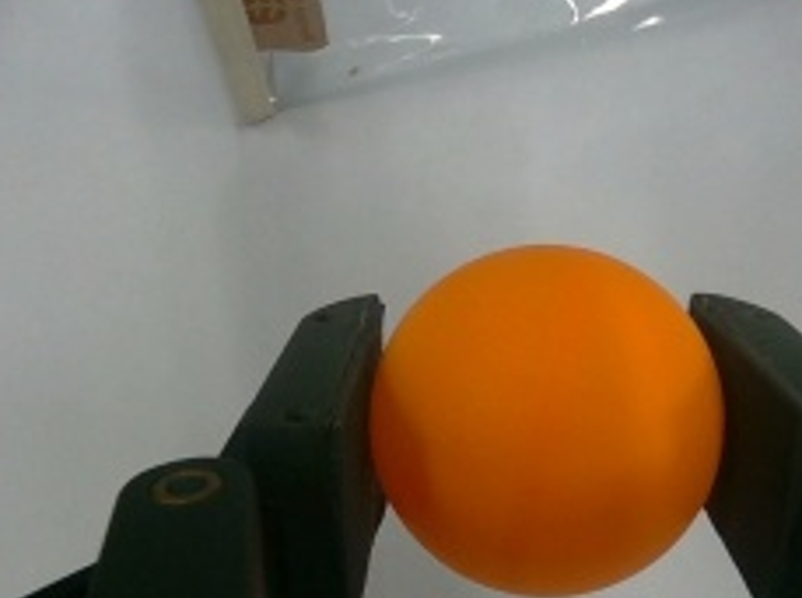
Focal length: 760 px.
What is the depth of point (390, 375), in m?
0.092
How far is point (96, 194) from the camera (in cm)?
21.6
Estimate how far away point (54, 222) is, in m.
0.216
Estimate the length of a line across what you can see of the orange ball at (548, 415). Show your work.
Real span ≈ 4.2 cm
Endpoints: (548, 246), (548, 592)
Apparent span = 592 - 246 = 346 px
